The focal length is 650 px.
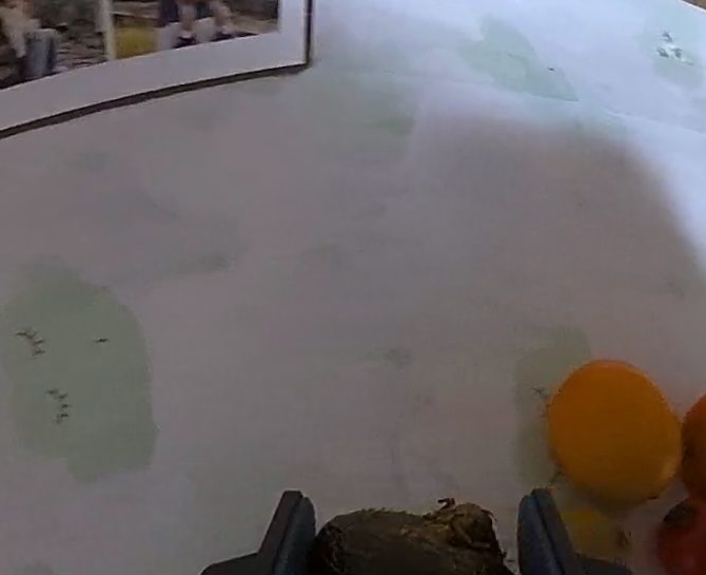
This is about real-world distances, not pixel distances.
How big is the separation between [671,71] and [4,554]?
1.248 feet

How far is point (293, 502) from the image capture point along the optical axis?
0.364 feet

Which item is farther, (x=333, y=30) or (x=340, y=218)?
(x=333, y=30)

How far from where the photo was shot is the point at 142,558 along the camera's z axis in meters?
0.151

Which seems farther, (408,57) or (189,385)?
(408,57)

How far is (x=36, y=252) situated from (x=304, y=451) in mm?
109

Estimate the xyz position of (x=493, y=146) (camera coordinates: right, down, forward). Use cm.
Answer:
(5.7, -5.9, 25.8)

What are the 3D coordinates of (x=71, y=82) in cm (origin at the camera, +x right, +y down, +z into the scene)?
(-10.8, -7.8, 22.1)

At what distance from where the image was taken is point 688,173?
0.276 metres

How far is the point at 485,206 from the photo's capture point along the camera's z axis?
23.7 centimetres

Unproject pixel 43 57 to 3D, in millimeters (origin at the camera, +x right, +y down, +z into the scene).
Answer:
(-115, -86, 210)

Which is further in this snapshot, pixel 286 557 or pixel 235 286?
pixel 235 286

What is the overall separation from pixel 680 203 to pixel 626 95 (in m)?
0.071

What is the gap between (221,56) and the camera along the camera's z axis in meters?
0.244

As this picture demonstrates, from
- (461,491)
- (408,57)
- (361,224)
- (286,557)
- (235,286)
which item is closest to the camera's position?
(286,557)

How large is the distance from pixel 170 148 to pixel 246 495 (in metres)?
0.130

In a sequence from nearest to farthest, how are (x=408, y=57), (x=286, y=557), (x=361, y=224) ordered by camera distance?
(x=286, y=557) → (x=361, y=224) → (x=408, y=57)

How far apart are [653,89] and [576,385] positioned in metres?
0.211

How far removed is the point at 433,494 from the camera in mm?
174

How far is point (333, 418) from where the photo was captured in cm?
18.2

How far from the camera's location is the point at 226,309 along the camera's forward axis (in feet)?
0.642

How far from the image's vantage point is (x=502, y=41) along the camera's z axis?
303 millimetres
